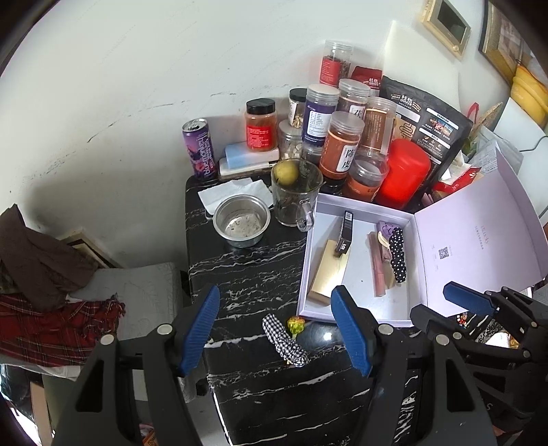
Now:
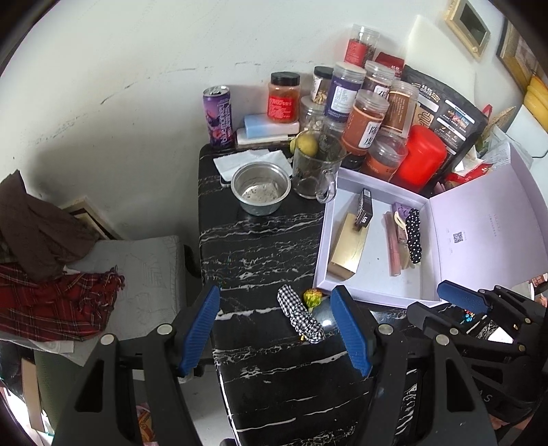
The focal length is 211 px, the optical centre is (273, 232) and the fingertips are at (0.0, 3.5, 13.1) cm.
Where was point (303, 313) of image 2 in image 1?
[286, 340]
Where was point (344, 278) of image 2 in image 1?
[326, 303]
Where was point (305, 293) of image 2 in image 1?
[288, 320]
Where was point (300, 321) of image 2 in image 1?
[284, 348]
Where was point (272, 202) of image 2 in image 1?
[253, 235]
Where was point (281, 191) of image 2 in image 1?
[262, 222]
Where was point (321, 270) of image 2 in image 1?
[302, 299]
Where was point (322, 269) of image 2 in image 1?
[303, 298]
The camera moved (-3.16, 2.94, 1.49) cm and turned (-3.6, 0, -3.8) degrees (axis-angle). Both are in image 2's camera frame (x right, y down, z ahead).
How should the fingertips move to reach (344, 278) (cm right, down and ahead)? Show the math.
In image 1: (326, 303)
Lens distortion: small
Without the rotation = (326, 303) rotated by (3.6, 0, 3.8) degrees = (321, 292)
Disparity in x = 321 − 344 = -23 px
Pixels from centre = 321 − 273 = 48 px
Depth = (focal length × move right − pixels from centre × move ahead) / disparity = (211 × (-3.16) − 48 × 1.49) / (-23) = (-666.76 − 71.52) / (-23) = -738.28 / (-23) = 32.1 cm
Right of the camera ≈ 11.4 cm
Down from the camera ≈ 7.5 cm
From the fingertips = (right, down, depth) − fingertips = (11.4, 7.5, 32.1) − (0.0, 3.5, 13.1) = (11.4, 4.0, 19.0) cm
Between the fingers? no
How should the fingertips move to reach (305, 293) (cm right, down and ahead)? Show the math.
In image 1: (288, 320)
Lens distortion: small
Without the rotation = (288, 320) rotated by (3.6, 0, 3.8) degrees = (282, 306)
Disparity in x = 282 − 305 = -23 px
Pixels from centre = 282 − 273 = 9 px
Depth = (focal length × move right − pixels from centre × move ahead) / disparity = (211 × (-3.16) − 9 × 1.49) / (-23) = (-666.76 − 13.41) / (-23) = -680.17 / (-23) = 29.6 cm
Right of the camera ≈ 4.7 cm
Down from the camera ≈ 8.9 cm
From the fingertips = (right, down, depth) − fingertips = (4.7, 8.9, 29.6) − (0.0, 3.5, 13.1) = (4.7, 5.4, 16.5) cm
Between the fingers? no
